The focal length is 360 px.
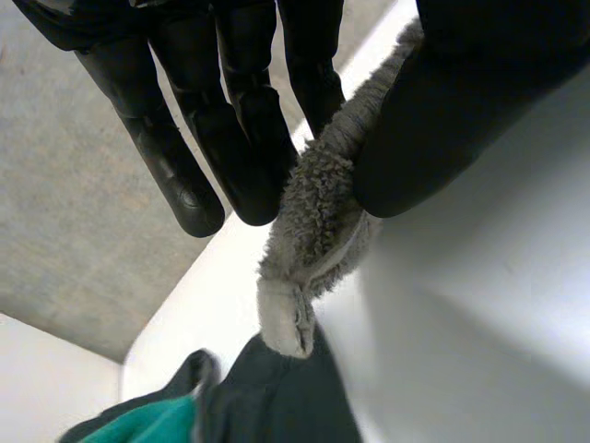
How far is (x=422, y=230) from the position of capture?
283 millimetres

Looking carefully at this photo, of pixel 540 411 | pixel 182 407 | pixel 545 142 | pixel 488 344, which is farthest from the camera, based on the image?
pixel 182 407

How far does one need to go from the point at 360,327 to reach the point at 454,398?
8.7cm

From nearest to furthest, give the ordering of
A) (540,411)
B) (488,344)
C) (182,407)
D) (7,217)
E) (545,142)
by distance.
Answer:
1. (540,411)
2. (488,344)
3. (545,142)
4. (182,407)
5. (7,217)

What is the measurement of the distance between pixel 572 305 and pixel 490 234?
0.067m

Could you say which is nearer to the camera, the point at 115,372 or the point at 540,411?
the point at 540,411

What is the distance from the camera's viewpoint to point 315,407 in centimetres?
24.7

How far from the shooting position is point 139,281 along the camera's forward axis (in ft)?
2.113

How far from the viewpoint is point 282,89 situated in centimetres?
67.3

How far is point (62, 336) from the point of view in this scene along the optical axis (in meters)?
0.612

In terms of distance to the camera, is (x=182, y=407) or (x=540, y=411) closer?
(x=540, y=411)

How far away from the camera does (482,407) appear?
182 millimetres

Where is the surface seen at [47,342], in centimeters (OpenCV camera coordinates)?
(-39.2, 18.7, 56.6)

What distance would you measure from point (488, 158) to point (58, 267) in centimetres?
63.2

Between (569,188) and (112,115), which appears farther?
(112,115)

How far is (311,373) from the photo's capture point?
26.7 cm

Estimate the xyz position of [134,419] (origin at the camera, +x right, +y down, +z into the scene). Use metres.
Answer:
(-0.143, 0.172, 0.316)

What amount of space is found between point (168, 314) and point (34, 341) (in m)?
0.197

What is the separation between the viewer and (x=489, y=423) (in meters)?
0.176

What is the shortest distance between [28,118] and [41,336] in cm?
33.8

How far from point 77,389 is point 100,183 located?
0.314m

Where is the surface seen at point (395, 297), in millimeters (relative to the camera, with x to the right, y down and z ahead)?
(73, 53, 264)

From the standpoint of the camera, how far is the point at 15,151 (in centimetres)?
53.1
